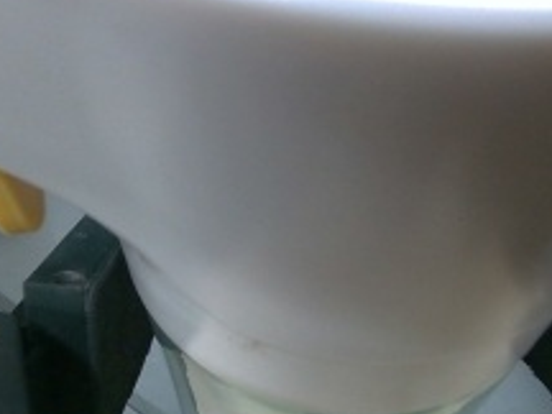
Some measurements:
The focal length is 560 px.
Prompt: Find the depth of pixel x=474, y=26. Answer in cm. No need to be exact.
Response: Looks like 4 cm.

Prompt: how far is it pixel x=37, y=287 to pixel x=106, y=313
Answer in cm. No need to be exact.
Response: Just about 1 cm.

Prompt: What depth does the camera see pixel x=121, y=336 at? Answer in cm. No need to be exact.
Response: Roughly 8 cm.

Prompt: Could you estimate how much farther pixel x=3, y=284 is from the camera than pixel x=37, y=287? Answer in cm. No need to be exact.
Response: That's about 14 cm.

